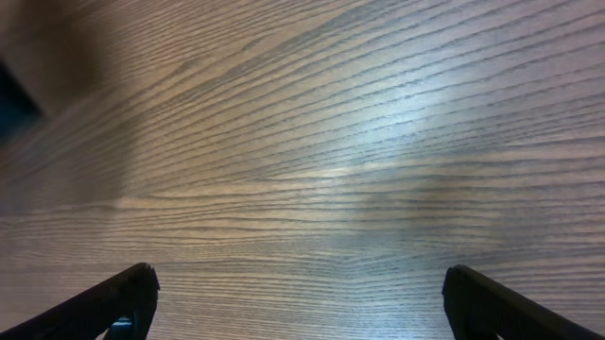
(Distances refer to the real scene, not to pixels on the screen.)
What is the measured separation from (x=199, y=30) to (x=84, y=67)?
0.516 ft

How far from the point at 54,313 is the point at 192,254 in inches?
10.11

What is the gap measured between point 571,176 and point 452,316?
0.560 feet

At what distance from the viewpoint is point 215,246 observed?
296mm

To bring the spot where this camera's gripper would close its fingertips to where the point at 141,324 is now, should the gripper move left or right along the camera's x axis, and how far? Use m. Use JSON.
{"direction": "left", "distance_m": 0.045}

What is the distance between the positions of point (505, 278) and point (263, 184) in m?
0.196

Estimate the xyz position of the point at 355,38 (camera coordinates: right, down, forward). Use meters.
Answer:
(0.043, -0.100, 0.235)

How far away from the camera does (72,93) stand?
0.348 m

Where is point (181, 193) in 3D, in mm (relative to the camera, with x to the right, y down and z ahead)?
(-118, 25, 305)

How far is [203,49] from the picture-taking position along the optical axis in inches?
11.13

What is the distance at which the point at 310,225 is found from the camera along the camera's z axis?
260 mm

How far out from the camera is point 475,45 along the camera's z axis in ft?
0.682

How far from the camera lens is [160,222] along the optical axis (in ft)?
1.041

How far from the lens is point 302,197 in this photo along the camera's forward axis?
26.0 cm

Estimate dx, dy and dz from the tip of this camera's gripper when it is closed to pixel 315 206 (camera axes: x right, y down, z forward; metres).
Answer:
(0.013, -0.003, 0.163)

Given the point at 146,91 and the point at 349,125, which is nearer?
the point at 349,125

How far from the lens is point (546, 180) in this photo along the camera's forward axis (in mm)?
200

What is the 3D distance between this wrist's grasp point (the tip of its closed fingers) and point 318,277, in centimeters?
17.7

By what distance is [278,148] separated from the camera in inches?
10.43

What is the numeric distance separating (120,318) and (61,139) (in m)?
0.374

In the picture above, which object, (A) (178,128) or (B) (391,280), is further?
(A) (178,128)

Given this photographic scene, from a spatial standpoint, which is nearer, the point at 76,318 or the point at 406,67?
the point at 76,318

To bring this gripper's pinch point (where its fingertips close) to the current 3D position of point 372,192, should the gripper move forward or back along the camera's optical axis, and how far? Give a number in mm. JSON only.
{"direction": "forward", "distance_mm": 145}

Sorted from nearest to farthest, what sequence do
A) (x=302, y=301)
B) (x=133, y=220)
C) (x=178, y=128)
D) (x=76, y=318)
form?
(x=76, y=318)
(x=302, y=301)
(x=178, y=128)
(x=133, y=220)

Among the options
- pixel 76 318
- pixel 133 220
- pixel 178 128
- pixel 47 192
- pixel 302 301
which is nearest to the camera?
pixel 76 318

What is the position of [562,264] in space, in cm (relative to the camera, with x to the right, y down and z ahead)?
(17.4, 6.4, 20.0)

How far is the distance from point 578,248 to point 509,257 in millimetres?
39
